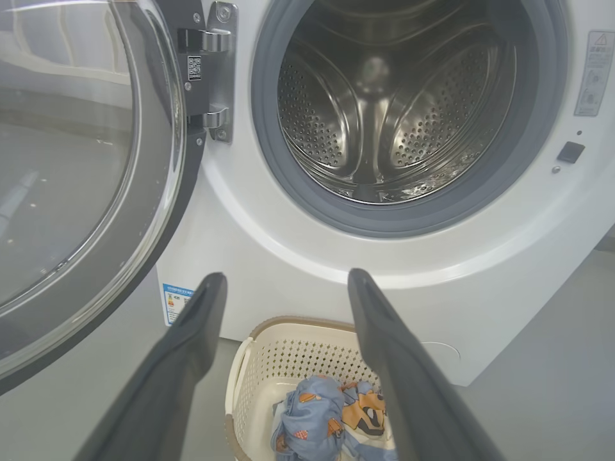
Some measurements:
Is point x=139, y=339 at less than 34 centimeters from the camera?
Nope

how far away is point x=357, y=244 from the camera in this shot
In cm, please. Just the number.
44.8

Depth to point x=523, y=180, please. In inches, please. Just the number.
14.8

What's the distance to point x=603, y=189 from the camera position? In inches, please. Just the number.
13.9

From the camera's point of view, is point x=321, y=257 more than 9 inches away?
Yep

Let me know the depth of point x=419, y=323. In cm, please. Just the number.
49.9

